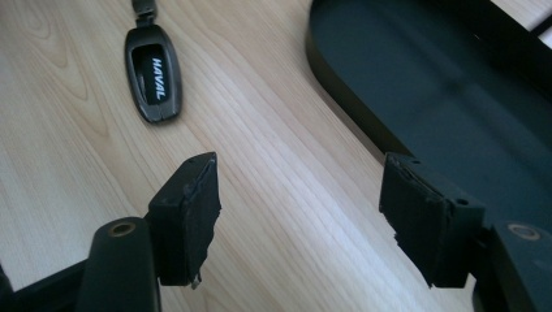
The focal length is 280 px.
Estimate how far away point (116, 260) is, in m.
0.06
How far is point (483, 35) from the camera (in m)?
0.26
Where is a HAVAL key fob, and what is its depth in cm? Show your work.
Location: (150, 55)
Edges: (127, 64), (174, 56)
Apparent size = √((174 − 127)² + (64 − 56)²) = 48 px
Real size ≈ 3.8 cm
Distance from the camera = focal length × real size / apparent size = 280 × 3.8 / 48 = 22.2 cm
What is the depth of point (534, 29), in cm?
21.8
